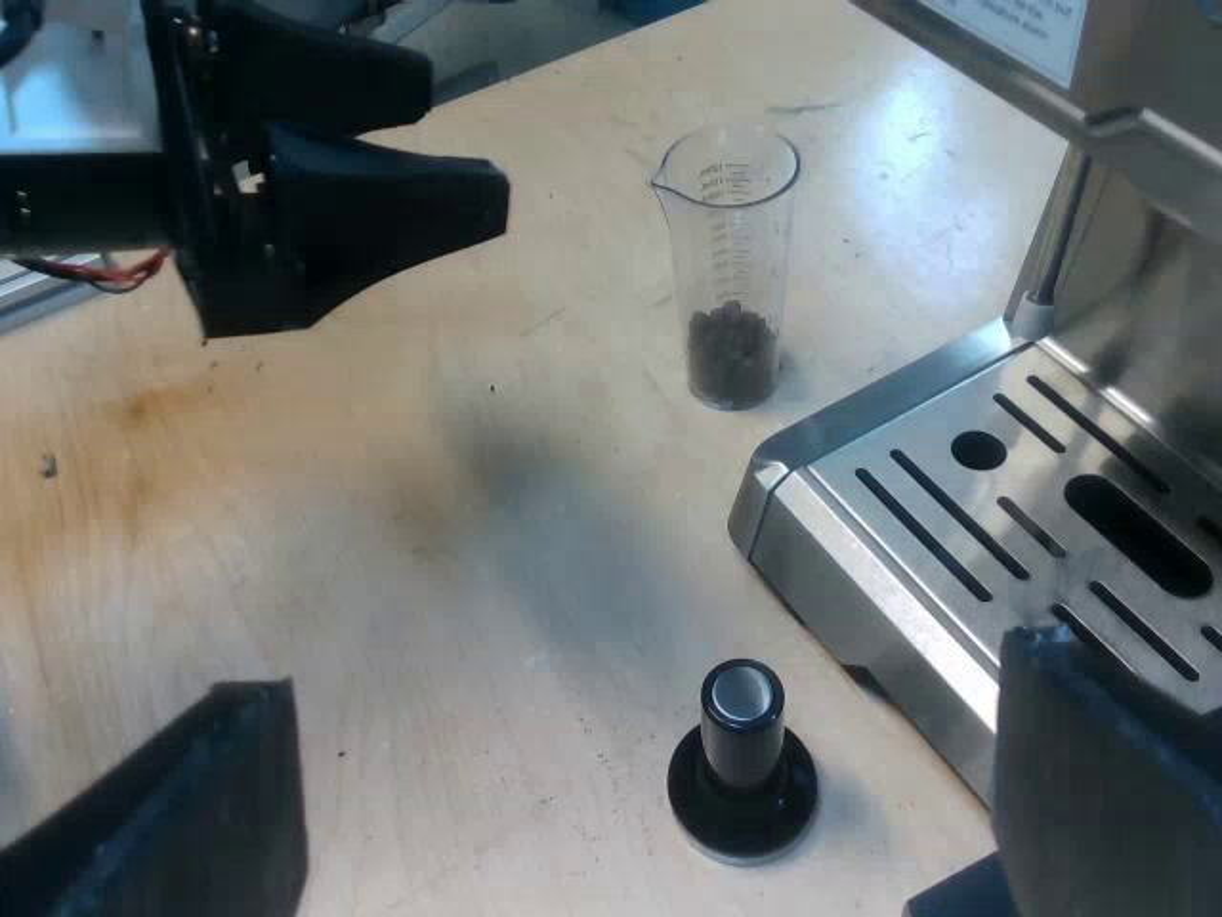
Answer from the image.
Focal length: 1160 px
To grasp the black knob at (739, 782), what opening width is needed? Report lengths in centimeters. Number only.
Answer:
4.8
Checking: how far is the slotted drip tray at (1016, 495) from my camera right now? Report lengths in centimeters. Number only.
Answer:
40.0
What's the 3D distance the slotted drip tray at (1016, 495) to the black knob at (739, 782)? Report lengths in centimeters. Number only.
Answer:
13.6
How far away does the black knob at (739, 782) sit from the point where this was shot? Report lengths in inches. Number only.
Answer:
14.4
